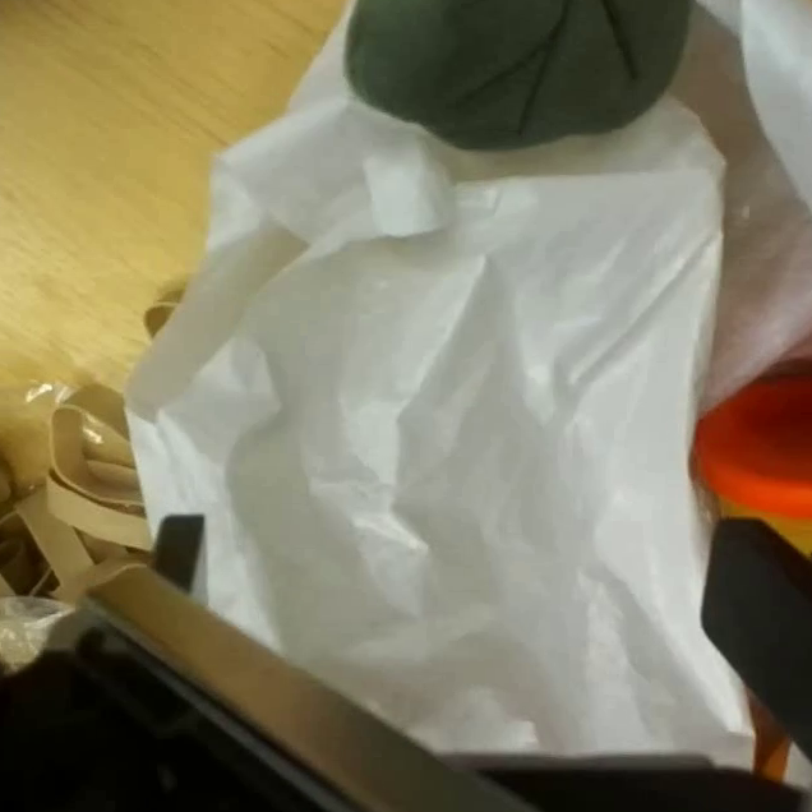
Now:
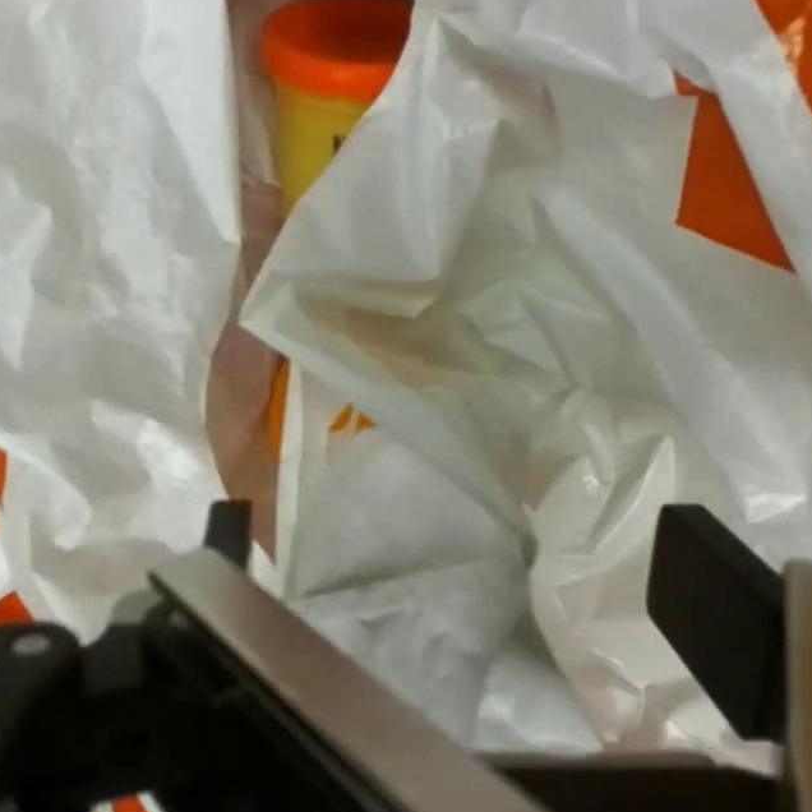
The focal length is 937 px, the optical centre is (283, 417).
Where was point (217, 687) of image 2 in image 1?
on the gripper
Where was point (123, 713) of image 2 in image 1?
on the gripper
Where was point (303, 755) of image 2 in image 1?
on the gripper
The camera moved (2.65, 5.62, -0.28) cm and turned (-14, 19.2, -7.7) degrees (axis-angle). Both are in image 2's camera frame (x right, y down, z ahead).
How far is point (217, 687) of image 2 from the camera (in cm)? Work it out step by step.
Same point in image 1: it moves with the camera, so can't triangulate
Depth ≈ 10.3 cm
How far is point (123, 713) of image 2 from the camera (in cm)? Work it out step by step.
Same point in image 1: it moves with the camera, so can't triangulate
Depth ≈ 11.0 cm
